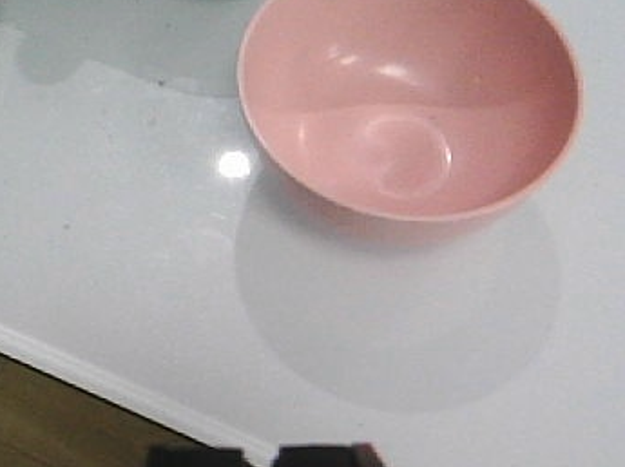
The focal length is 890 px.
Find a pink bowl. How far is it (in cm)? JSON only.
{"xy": [408, 85], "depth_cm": 40.6}
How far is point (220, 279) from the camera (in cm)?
37.4
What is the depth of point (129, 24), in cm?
43.5
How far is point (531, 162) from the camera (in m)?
0.359
